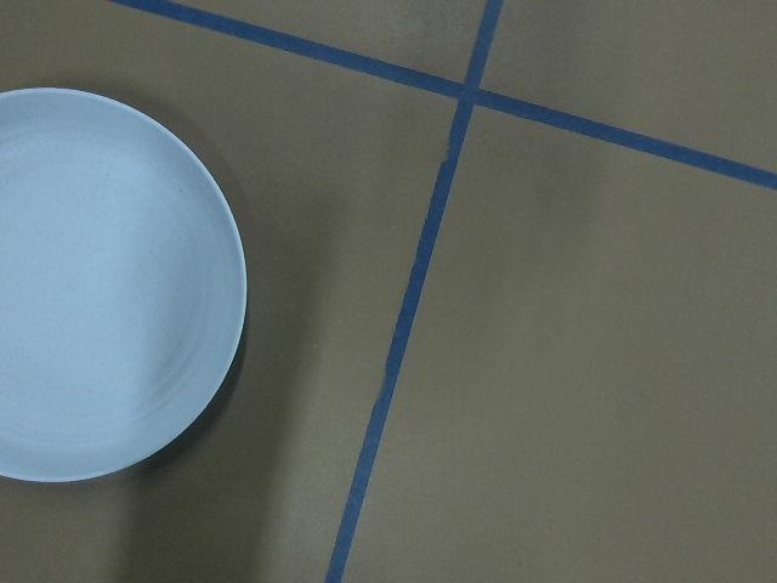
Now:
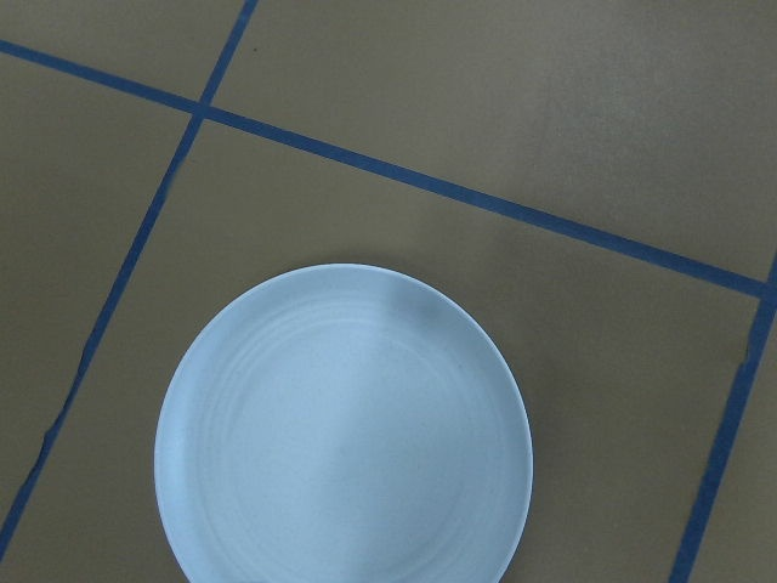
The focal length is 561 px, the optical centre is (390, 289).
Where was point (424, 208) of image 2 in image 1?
[129, 27]
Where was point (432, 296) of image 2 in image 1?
[136, 118]
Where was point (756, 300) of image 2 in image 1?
[456, 101]
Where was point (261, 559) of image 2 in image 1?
[3, 401]
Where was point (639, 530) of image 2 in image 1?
[360, 322]
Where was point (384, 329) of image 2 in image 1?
[98, 160]
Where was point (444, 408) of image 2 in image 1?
[170, 234]
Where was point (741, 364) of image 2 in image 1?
[443, 164]
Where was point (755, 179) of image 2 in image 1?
out of view
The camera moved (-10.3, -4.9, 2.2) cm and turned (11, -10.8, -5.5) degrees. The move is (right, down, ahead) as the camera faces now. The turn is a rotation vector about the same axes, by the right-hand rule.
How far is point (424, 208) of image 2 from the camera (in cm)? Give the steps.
Same point in image 1: (129, 27)
Lens distortion: small
Corrected for the turn = (129, 27) rotated by (-11, 10.8, 5.5) degrees = (279, 144)
Shift in x = 279 - 424 = -145 px
Pixels from centre = 279 - 390 = -111 px
Depth = (focal length * move right - pixels from centre * move ahead) / shift = (561 * (-10.3) - (-111) * 2.2) / (-145) = (-5778.3 - (-244.2)) / (-145) = -5534.1 / (-145) = 38.2 cm
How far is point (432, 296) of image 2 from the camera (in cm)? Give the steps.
Same point in image 1: (136, 118)
Lens distortion: small
Corrected for the turn = (136, 118) rotated by (-11, 10.8, 5.5) degrees = (273, 221)
Shift in x = 273 - 432 = -159 px
Pixels from centre = 273 - 390 = -117 px
Depth = (focal length * move right - pixels from centre * move ahead) / shift = (561 * (-10.3) - (-117) * 2.2) / (-159) = (-5778.3 - (-257.4)) / (-159) = -5520.9 / (-159) = 34.7 cm
